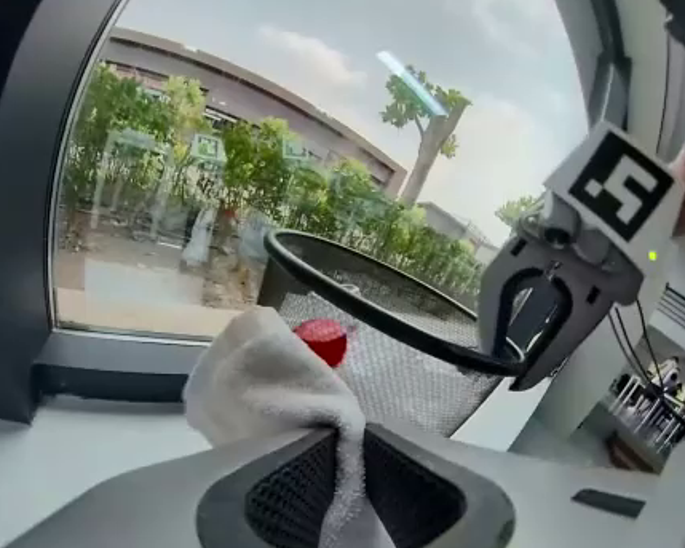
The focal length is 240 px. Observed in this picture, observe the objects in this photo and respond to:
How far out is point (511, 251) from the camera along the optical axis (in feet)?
0.524

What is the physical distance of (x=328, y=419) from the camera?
9.3cm

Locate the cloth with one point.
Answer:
[264,385]

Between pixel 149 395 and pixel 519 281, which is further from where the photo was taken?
pixel 149 395

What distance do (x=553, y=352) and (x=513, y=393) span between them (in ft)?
2.856

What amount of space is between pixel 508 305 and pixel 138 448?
38.5cm

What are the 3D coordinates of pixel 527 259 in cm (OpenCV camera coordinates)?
(13.2, -1.4, 14.9)

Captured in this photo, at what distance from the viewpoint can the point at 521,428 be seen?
1.689 feet

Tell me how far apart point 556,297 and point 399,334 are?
12.3 centimetres

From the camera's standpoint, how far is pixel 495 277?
16.7cm

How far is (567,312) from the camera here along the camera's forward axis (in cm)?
12.8

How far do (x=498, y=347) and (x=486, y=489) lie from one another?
0.142 meters

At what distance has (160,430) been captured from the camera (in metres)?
0.201

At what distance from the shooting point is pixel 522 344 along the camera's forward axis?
39.64 inches

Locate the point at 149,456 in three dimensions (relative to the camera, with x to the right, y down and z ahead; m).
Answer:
(-0.206, 0.182, 0.167)

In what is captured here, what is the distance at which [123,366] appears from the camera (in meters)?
0.202
